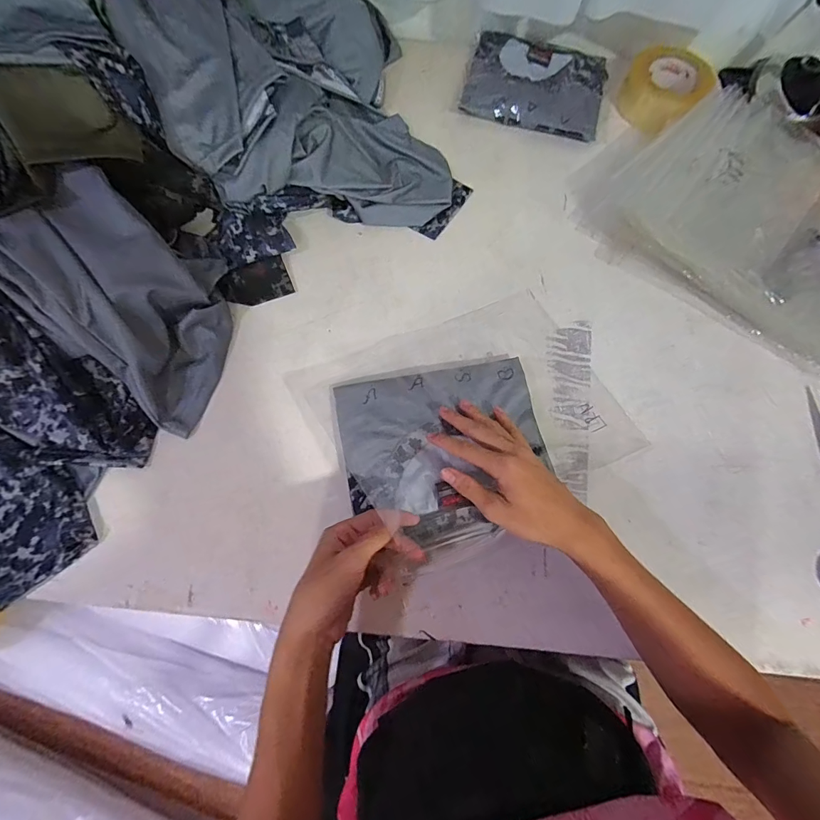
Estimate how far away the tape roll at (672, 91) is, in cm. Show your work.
Endpoints: (624, 120), (696, 54)
True span ~ 15.6 cm
Span in pixels = sqrt((696 - 624)**2 + (120 - 54)**2) = 98 px
Focal length ~ 400 px
Distance = focal length * true span / span in pixels = 400 * 15.6 / 98 = 63.7 cm
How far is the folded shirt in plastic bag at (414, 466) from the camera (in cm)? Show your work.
Endpoints: (346, 473), (541, 434)
True span ~ 22.2 cm
Span in pixels = sqrt((541 - 346)**2 + (473 - 434)**2) = 199 px
Distance = focal length * true span / span in pixels = 400 * 22.2 / 199 = 44.6 cm
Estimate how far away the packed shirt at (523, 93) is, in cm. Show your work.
Endpoints: (467, 68), (602, 102)
True span ~ 22.9 cm
Span in pixels = sqrt((602 - 467)**2 + (102 - 68)**2) = 139 px
Distance = focal length * true span / span in pixels = 400 * 22.9 / 139 = 65.9 cm
